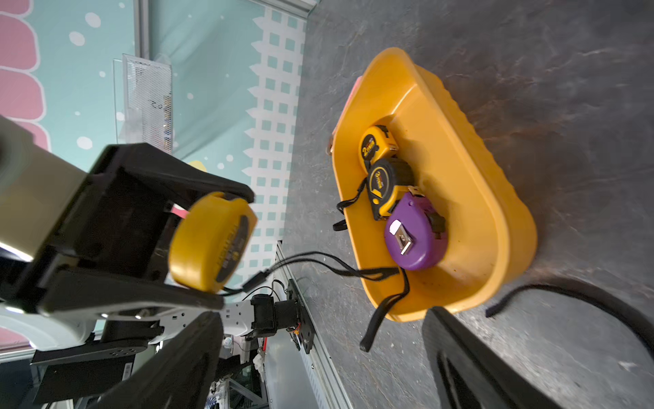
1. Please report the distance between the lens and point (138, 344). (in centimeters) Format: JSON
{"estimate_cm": 36.2}
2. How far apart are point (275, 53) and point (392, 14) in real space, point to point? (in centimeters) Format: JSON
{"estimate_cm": 49.1}
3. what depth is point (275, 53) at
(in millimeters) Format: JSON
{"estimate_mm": 721}
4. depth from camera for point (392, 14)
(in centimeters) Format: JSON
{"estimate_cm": 33.4}
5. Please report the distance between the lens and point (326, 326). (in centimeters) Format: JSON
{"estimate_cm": 48.8}
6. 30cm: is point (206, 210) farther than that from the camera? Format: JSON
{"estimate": false}
